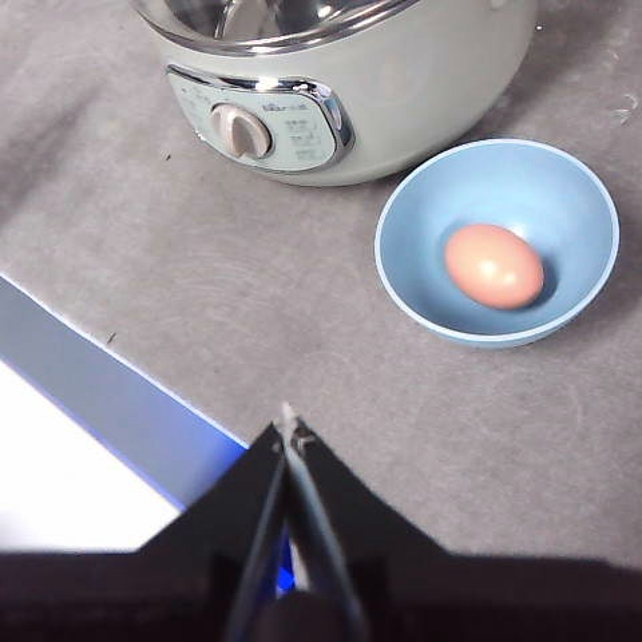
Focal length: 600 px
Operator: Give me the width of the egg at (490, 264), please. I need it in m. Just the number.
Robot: 0.057
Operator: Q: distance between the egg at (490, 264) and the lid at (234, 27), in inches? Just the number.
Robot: 10.1
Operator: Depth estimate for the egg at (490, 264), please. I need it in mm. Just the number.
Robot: 333
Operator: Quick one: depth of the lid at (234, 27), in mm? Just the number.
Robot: 437
